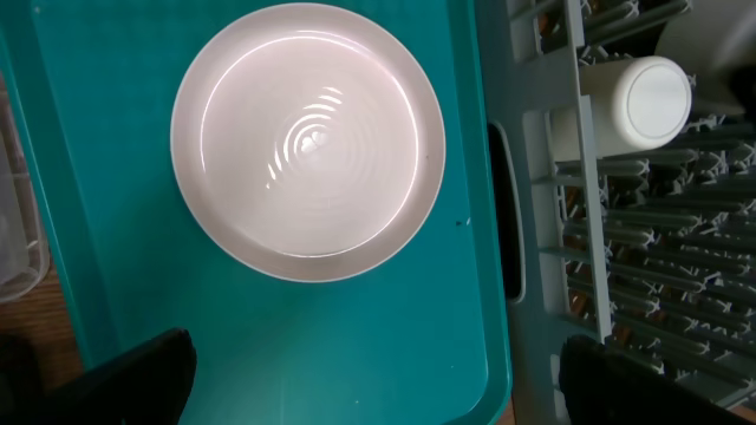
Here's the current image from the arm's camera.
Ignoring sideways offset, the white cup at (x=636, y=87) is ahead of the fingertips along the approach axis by 16.9 cm.
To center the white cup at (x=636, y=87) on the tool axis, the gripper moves 15.6 cm to the right and 3.9 cm up.
